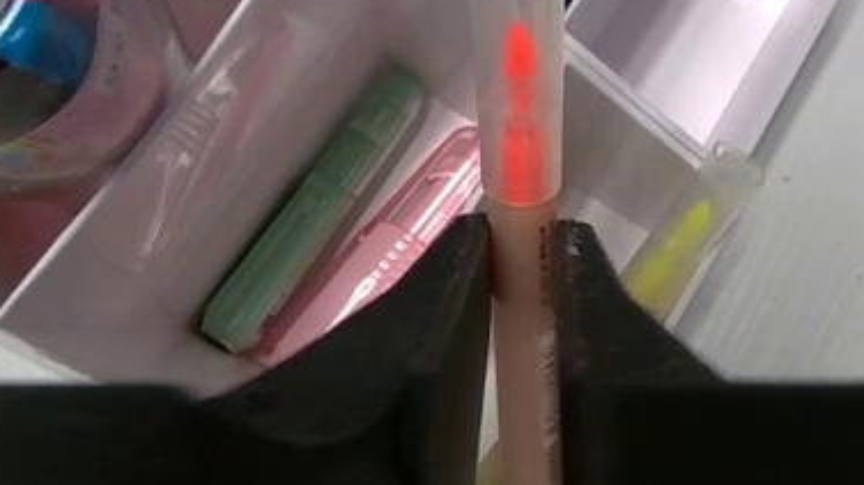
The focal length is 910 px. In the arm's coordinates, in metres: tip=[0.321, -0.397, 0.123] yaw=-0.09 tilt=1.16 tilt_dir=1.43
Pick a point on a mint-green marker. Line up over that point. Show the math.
Mint-green marker: pixel (299, 233)
Where the gripper would land: (522, 241)
Error right in the picture ≈ -0.052 m
Error up in the picture ≈ 0.015 m
Picture right, in the arm's axes = (cos(yaw), sin(yaw)) = (cos(-0.09), sin(-0.09)) = (0.996, -0.090)
Picture up, in the arm's axes = (-sin(yaw), cos(yaw)) = (0.090, 0.996)
Move = error right · picture right + error up · picture up = -0.052 · (0.996, -0.090) + 0.015 · (0.090, 0.996) = (-0.050, 0.020) m
Target = tip + move = (0.321, -0.397) + (-0.050, 0.020) = (0.271, -0.377) m
Distance to move = √((-0.050)² + 0.020²) = 0.054 m
Lined up before the move (within 0.02 m)? 0.054 ≥ 0.02, so no
